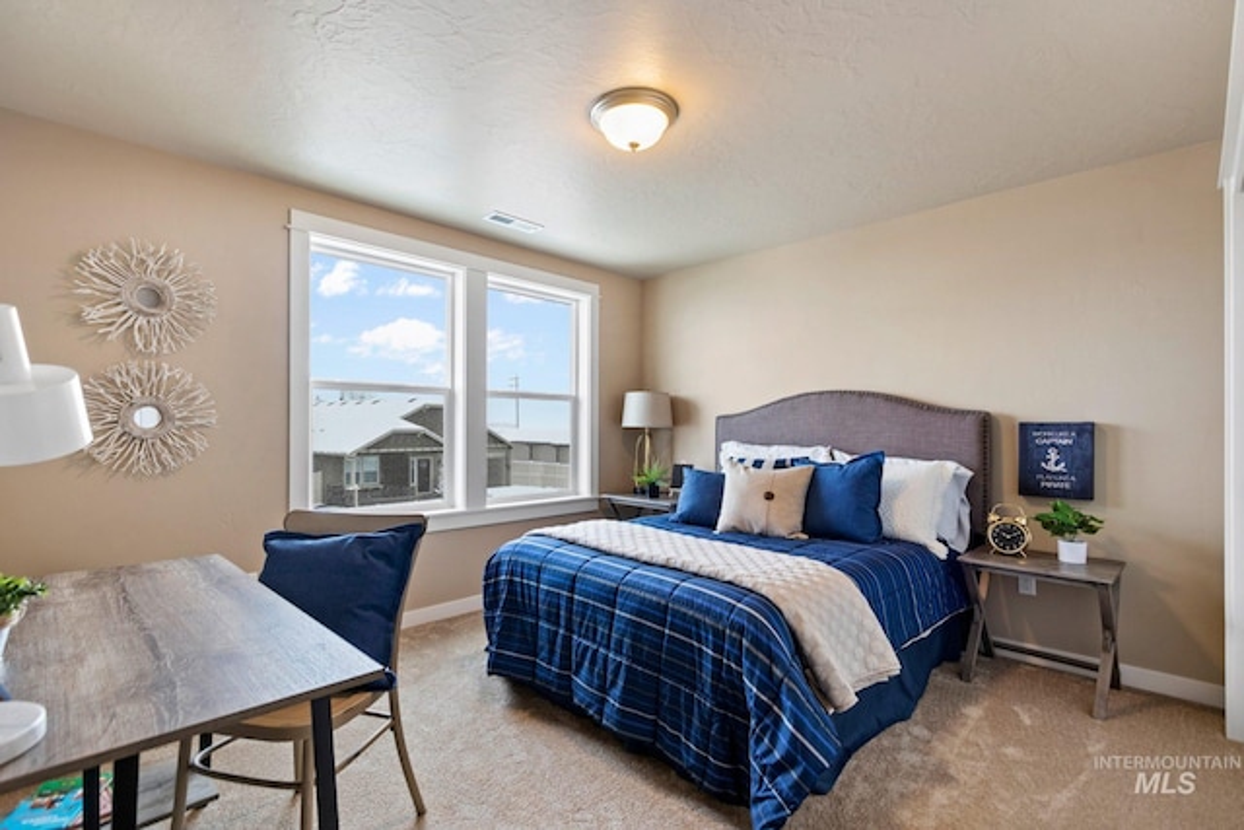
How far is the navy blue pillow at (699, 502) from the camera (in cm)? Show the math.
Endpoints: (704, 470), (695, 526)
Actual size ≈ 31.2 cm
Size in pixels = √((704 − 695)² + (526 − 470)²) = 57 px
Focal length ≈ 610 px
Depth = focal length × actual size / size in pixels = 610 × 31.2 / 57 = 333.9 cm
